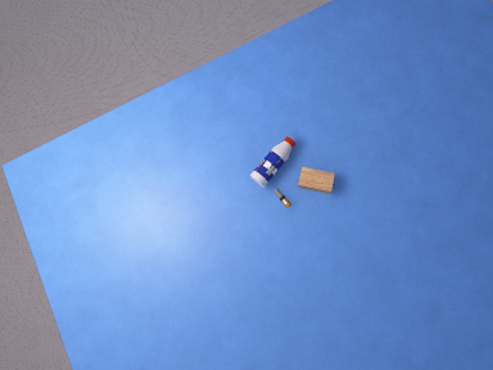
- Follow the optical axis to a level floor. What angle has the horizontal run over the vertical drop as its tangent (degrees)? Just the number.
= 14
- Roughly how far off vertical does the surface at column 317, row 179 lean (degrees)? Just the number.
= 90
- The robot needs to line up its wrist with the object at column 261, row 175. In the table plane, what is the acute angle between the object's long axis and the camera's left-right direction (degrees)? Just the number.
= 50
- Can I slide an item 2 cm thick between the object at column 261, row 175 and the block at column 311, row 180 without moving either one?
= Yes.
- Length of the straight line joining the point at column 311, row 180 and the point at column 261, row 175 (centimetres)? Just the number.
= 12
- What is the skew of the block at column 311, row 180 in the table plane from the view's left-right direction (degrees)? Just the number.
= 14
